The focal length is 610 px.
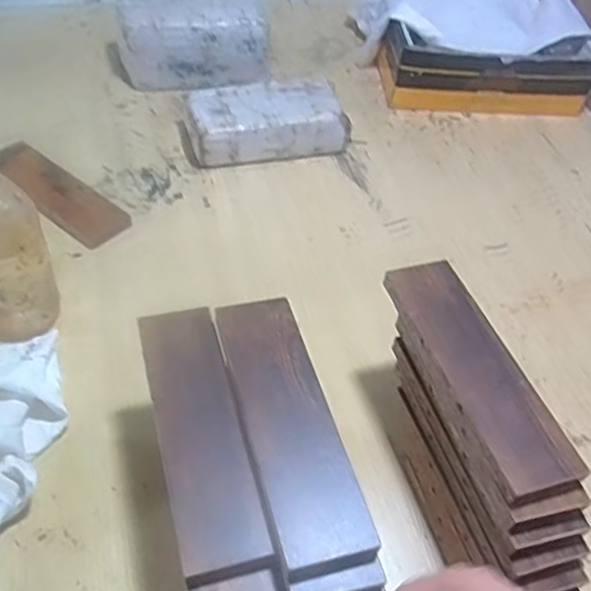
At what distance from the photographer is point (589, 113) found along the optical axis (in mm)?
1027

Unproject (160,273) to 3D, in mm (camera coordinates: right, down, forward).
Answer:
(-156, -25, 704)

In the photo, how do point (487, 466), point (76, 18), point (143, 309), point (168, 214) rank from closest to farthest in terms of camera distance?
point (487, 466)
point (143, 309)
point (168, 214)
point (76, 18)

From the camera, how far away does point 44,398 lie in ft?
1.777

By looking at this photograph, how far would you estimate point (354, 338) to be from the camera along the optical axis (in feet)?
2.164

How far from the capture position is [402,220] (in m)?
0.804

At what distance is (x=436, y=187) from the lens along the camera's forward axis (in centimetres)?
86.3

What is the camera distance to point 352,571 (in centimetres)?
36.9

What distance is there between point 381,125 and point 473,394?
0.599 meters

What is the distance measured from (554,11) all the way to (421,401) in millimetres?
779

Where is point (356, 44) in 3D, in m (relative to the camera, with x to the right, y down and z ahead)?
(0.105, -0.436, 1.116)

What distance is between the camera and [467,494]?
1.512 ft

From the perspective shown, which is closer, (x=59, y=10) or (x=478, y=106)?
(x=478, y=106)

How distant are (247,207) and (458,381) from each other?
0.429 m

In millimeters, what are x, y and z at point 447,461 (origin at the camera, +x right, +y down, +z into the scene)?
(122, 134, 484)

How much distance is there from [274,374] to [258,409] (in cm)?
3.0

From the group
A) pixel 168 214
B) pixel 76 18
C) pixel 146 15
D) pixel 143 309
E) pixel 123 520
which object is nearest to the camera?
pixel 123 520

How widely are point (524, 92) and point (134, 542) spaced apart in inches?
33.37

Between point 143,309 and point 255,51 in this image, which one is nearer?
point 143,309

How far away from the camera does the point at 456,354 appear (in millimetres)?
476

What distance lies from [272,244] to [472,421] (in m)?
0.387

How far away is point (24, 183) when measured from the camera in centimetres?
77.1
